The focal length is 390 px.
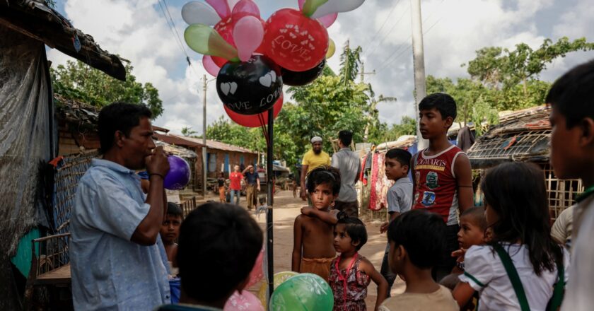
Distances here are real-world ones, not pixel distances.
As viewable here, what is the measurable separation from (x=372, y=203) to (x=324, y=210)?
329 inches

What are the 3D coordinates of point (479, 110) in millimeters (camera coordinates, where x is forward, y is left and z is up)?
(8133, -3771, 926)

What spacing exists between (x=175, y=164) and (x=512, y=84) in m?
24.5

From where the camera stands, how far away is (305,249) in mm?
3277

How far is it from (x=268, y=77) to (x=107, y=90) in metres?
20.2

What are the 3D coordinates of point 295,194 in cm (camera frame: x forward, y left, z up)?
(2283, 10, -223)

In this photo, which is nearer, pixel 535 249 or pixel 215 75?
pixel 535 249

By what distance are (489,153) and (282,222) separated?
7231 millimetres

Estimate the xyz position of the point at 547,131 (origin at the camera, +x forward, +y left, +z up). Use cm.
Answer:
(629, -400, 38)

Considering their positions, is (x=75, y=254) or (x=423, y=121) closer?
(x=75, y=254)

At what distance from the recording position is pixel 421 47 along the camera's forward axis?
754 centimetres

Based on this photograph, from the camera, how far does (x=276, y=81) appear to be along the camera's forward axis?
305cm

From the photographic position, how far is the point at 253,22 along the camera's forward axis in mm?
2795

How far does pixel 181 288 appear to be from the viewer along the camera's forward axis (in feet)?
4.27

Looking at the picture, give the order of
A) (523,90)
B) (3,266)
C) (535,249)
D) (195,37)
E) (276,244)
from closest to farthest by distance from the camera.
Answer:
(535,249) → (195,37) → (3,266) → (276,244) → (523,90)

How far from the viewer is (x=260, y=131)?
110ft

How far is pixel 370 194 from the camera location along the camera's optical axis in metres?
11.5

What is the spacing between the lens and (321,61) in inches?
133

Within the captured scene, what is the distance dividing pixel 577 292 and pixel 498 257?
815mm

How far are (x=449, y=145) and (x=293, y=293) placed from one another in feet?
5.09

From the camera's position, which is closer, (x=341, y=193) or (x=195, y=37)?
(x=195, y=37)

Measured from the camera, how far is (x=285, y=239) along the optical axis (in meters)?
9.38

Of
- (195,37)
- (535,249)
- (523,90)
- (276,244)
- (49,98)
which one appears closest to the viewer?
(535,249)
